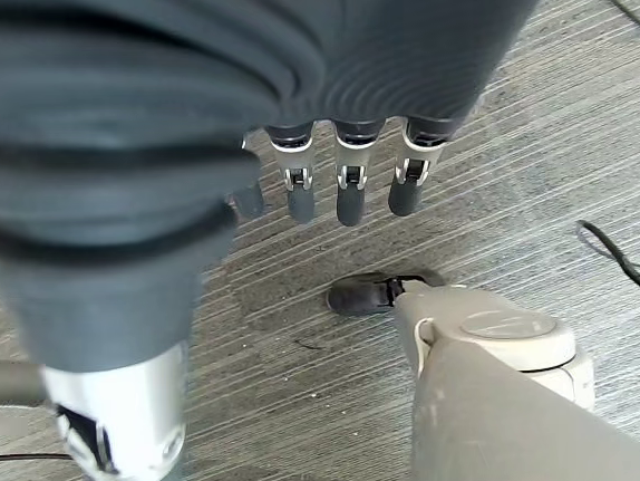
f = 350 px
Please estimate how far pixel (262,375) lies from pixel (332,314). Give it in cm. Tell me briefly. Answer: Roughly 16.5cm in a straight line.
Looking at this photo, what's the depth of pixel (225,388) in cm? Tell me briefly. Answer: Depth: 60.8cm.
Is pixel (238,365) nearer the camera than pixel (107,100), or is it the reverse? Tell me briefly. Answer: Should be pixel (107,100).
Check whether the distance from the camera to pixel (262,375) exceeds 120cm. Answer yes or no. Answer: No.
